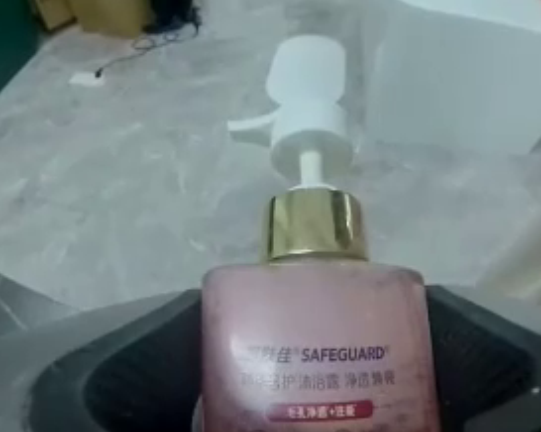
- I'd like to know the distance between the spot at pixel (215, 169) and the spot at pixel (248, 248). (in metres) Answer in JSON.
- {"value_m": 0.351}
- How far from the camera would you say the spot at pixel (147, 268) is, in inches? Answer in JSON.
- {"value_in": 38.7}
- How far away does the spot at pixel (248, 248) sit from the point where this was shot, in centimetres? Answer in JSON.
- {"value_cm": 99.1}
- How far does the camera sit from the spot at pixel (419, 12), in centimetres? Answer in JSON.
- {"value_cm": 65.0}
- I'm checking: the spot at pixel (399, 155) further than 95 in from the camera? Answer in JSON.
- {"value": false}
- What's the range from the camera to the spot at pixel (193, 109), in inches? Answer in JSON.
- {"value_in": 51.7}
